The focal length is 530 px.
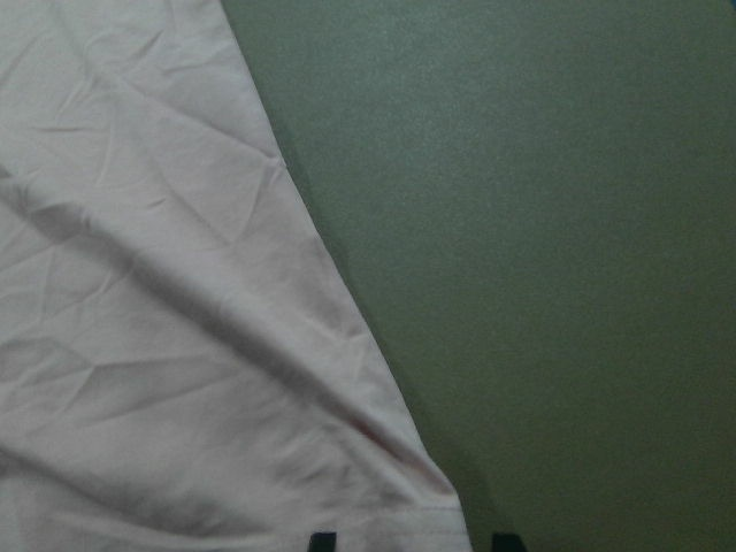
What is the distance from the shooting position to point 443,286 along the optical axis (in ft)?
0.582

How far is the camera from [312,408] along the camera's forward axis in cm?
17.0

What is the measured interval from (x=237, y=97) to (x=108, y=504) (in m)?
0.150

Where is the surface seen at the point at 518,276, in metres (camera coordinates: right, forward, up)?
(0.049, 0.175, -0.001)

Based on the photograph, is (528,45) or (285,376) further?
(528,45)

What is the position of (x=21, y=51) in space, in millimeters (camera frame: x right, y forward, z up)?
(-148, 224, 95)

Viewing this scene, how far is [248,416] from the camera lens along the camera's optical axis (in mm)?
172

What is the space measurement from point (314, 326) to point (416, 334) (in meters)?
0.034

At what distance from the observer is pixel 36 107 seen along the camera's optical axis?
21.5cm

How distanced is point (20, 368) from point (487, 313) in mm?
162

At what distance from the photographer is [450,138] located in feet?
0.627

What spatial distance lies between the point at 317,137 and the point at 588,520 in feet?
0.505

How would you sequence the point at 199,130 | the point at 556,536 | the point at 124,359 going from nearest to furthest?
the point at 556,536 → the point at 124,359 → the point at 199,130

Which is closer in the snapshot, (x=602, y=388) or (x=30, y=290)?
(x=602, y=388)

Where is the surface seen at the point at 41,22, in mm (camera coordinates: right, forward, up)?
(-141, 227, 108)

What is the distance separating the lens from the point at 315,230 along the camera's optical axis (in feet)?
0.614

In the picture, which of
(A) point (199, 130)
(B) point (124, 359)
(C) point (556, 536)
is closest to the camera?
(C) point (556, 536)

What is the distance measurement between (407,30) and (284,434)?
0.155 meters

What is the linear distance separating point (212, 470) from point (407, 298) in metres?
0.083

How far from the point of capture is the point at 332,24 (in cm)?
21.0

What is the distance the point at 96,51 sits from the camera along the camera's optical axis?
8.63 inches

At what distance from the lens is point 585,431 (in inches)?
6.32
